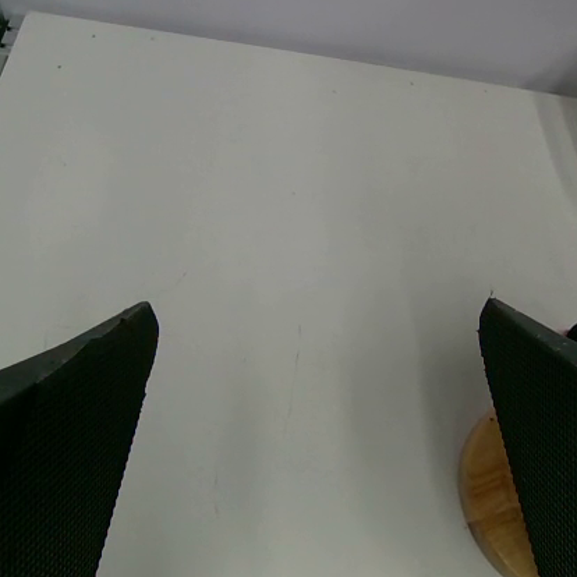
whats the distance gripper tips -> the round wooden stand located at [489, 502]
approximately 13.9 in
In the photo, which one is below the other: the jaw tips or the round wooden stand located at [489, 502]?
the round wooden stand located at [489, 502]
